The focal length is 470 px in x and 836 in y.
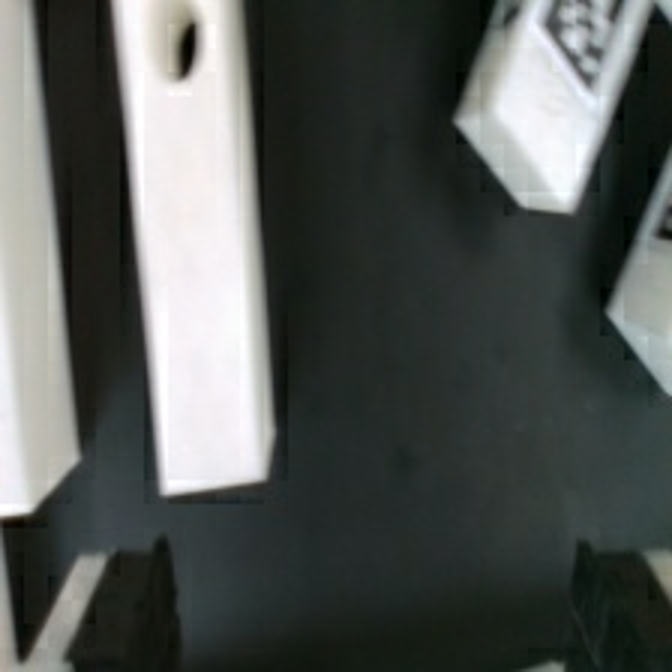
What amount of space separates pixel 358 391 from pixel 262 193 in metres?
0.053

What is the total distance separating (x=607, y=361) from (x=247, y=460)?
13.2cm

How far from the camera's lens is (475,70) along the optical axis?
0.166 m

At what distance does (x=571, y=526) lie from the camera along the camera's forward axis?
0.591 ft

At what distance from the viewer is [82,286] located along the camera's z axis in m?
0.168

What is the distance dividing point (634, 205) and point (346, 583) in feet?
0.431

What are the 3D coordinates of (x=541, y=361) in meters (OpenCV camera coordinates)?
(0.074, 0.006, 0.175)

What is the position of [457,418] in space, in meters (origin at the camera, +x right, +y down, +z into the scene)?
(0.043, 0.018, 0.176)

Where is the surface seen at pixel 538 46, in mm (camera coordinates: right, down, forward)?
(57, -46, 138)

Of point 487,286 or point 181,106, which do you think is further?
point 487,286

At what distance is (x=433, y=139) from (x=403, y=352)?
0.044 meters

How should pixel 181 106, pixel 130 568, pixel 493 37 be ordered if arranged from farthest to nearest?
1. pixel 493 37
2. pixel 181 106
3. pixel 130 568

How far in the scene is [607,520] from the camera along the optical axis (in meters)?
0.181

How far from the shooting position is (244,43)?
162 millimetres

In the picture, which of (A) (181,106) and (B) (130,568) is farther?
(A) (181,106)

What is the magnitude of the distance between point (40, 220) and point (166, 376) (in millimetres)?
59

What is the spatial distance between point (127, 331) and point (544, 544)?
0.526 ft

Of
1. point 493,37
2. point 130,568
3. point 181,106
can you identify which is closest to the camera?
point 130,568

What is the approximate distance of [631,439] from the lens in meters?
0.179

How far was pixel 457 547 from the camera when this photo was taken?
179 mm

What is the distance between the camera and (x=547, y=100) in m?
0.139

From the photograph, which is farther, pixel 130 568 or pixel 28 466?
pixel 28 466

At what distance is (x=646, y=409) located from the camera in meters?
0.178
